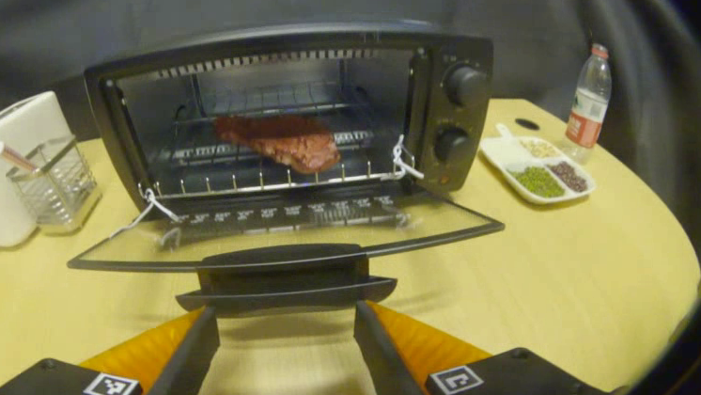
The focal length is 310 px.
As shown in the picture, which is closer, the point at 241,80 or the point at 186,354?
the point at 186,354

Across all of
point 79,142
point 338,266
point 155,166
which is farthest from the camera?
point 79,142

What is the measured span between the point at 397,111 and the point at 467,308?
22.2 cm

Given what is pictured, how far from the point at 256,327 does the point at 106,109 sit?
244 mm

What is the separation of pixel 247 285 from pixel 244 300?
12 mm

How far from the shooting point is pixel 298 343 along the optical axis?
0.205 metres

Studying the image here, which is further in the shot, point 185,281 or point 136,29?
point 136,29

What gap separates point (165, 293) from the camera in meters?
0.223

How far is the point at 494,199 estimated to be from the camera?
358mm

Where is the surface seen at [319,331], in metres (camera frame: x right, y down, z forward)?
(-0.018, 0.120, 0.216)

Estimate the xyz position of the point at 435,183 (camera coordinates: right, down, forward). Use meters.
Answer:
(0.094, -0.015, 0.319)

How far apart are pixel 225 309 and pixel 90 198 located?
13.31 inches

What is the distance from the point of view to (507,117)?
1.889ft

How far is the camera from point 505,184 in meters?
0.385

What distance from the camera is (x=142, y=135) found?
23.1 cm

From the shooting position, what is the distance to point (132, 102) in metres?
0.207

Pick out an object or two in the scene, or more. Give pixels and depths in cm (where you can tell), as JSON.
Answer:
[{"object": "plastic bottle", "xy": [589, 105]}, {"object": "black electric oven", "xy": [427, 53], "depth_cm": 22.1}, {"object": "door handle", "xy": [286, 281]}, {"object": "wire basket", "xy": [55, 183]}]

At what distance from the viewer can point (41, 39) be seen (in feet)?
0.897
